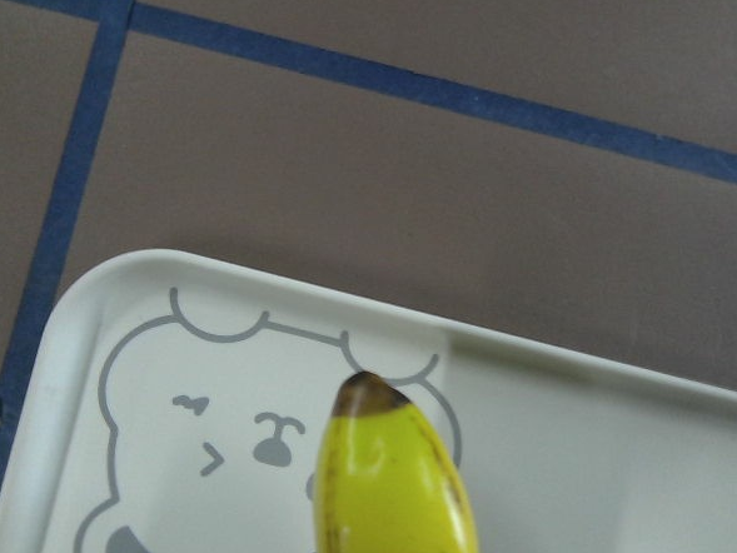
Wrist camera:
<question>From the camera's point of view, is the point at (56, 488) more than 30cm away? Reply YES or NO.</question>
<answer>NO</answer>
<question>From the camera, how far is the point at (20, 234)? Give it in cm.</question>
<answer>About 18.2cm.</answer>
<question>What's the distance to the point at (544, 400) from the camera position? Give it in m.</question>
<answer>About 0.184m from the camera.</answer>
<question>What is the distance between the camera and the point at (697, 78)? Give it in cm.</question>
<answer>Looks like 19.4cm.</answer>
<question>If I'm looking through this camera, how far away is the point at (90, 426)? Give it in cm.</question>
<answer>17.7cm from the camera.</answer>
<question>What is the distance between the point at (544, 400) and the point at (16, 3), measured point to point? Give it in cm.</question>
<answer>Straight line: 21.3cm.</answer>
